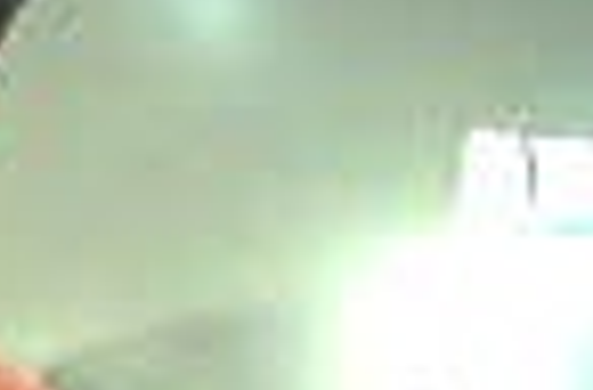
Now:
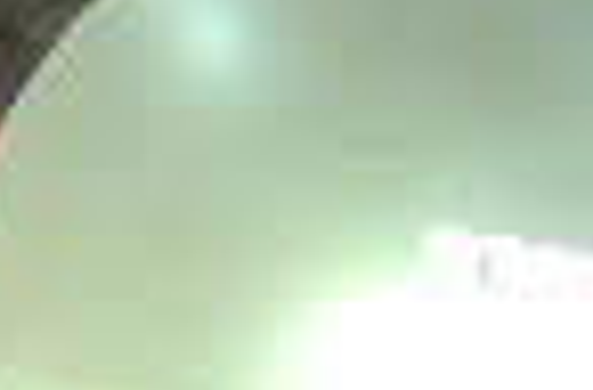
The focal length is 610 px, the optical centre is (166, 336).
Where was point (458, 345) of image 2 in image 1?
[507, 265]
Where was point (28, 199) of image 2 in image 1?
[13, 153]
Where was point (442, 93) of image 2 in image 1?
out of view
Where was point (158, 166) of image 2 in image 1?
[151, 102]
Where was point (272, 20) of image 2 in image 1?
out of view
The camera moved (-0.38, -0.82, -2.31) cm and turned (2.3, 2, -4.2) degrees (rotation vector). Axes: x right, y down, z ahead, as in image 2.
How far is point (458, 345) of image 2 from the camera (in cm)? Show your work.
In image 1: (507, 265)
Lens distortion: too large to triangulate
Depth by eye: about 16.3 cm
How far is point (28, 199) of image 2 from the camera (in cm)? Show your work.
In image 1: (13, 153)
Lens distortion: too large to triangulate
Depth by eye: about 25.4 cm
